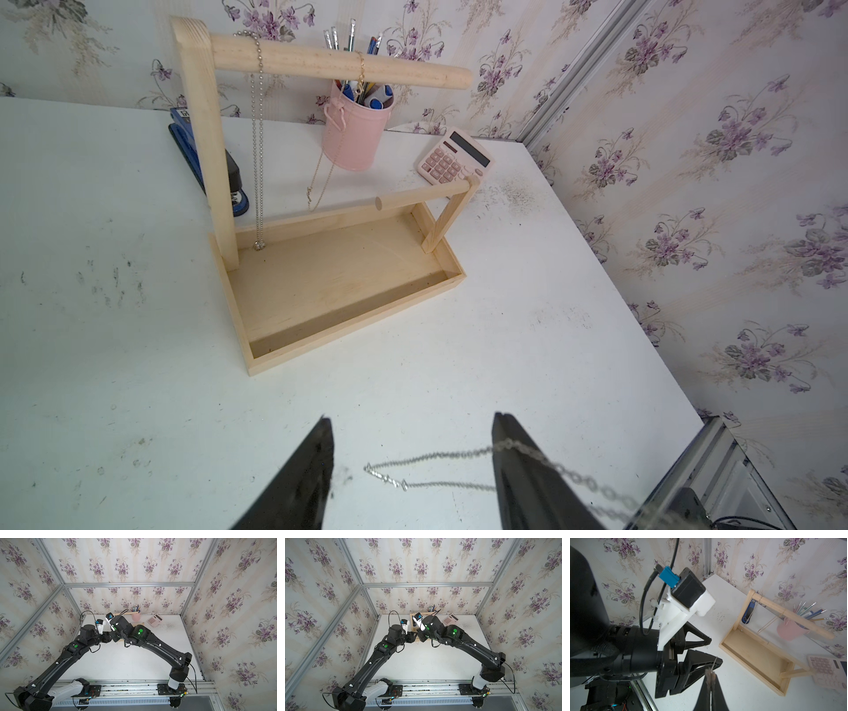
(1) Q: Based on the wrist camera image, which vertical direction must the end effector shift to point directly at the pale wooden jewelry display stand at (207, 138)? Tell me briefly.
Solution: Up, in its own frame.
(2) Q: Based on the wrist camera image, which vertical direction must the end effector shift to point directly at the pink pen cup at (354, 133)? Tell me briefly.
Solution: Up, in its own frame.
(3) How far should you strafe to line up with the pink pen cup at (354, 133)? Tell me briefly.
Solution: It comes to 98 mm to the left.
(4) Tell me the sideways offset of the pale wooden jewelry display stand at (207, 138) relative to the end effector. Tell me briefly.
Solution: Approximately 144 mm to the left.
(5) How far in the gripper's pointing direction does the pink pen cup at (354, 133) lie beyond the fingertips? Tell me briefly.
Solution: 422 mm forward.
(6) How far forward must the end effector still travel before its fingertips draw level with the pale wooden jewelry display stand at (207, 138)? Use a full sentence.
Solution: The pale wooden jewelry display stand at (207, 138) is 154 mm ahead.
